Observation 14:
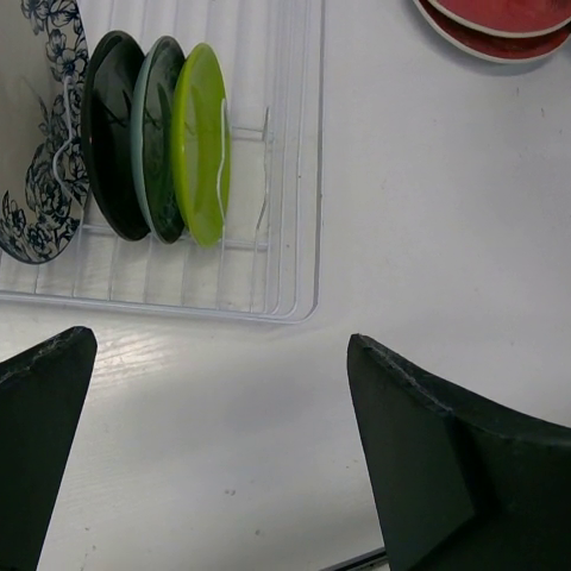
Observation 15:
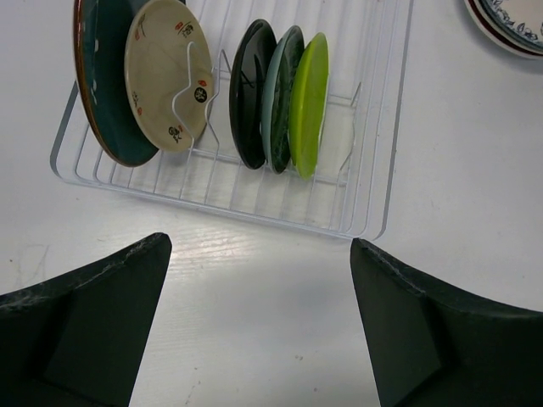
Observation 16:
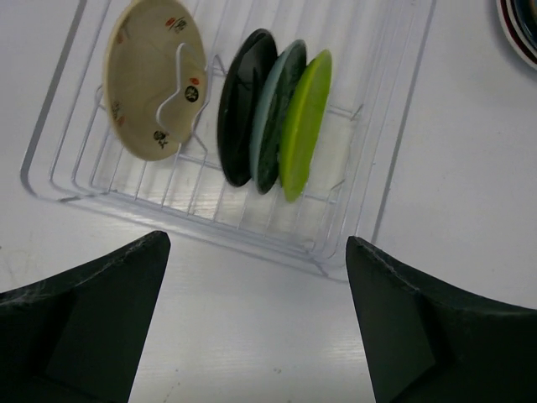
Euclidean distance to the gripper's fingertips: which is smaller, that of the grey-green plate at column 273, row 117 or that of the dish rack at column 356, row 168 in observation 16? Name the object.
The grey-green plate.
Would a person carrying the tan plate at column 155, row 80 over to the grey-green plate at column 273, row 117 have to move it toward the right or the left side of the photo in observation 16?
Right.
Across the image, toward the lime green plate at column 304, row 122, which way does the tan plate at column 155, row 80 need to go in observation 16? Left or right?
Right.
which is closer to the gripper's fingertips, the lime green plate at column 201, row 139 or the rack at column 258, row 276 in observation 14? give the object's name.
The lime green plate.
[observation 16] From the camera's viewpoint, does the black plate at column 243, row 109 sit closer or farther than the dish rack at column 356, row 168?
Closer.
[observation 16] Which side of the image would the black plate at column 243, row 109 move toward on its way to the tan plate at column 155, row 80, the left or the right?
Left.
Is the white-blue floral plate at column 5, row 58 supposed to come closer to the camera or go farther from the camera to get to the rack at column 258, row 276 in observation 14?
Farther.
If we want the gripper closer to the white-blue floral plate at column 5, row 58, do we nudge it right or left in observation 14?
Left.
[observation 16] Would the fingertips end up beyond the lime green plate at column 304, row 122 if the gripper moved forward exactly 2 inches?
No.
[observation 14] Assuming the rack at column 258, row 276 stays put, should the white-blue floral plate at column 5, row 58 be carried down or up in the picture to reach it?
Down.
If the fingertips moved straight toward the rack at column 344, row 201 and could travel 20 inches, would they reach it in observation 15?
Yes.
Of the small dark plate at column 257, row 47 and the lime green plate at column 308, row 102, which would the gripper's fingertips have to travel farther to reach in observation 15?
The small dark plate.
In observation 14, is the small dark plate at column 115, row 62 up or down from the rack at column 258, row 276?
Up.
